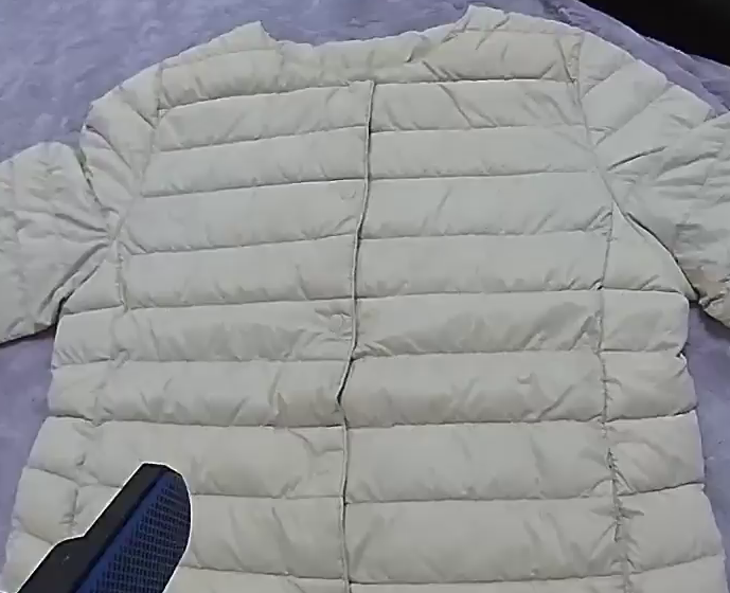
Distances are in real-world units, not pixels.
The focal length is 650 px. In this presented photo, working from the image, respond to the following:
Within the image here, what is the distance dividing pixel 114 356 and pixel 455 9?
0.377 m

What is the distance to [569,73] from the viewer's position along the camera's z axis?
17.11 inches

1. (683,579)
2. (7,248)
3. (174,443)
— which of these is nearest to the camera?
(683,579)

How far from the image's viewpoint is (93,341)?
0.413 meters

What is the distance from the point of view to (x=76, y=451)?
1.218 ft

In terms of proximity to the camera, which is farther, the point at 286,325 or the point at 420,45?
the point at 420,45

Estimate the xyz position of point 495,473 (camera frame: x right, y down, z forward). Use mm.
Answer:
(64, 90, 317)

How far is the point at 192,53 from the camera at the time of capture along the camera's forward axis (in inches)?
19.64

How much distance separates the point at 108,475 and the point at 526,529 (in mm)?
240

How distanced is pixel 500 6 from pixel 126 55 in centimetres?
35.5

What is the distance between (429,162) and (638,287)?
0.157 metres

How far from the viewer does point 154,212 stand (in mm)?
450

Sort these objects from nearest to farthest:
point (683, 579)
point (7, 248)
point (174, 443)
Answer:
1. point (683, 579)
2. point (174, 443)
3. point (7, 248)

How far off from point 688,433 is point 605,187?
0.163m

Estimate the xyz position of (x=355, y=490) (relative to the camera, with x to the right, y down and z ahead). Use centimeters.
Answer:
(-0.7, 10.1, 33.0)

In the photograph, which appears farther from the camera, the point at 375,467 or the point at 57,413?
the point at 57,413

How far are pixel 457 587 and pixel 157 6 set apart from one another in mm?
604

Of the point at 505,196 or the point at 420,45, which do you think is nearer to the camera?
the point at 505,196

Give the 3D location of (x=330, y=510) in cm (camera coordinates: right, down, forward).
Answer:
(-2.0, 11.1, 32.7)

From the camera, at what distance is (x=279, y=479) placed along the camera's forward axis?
34.1cm

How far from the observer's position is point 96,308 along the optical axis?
42.6cm

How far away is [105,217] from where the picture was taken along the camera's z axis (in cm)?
45.6

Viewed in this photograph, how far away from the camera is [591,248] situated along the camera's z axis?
0.369 metres
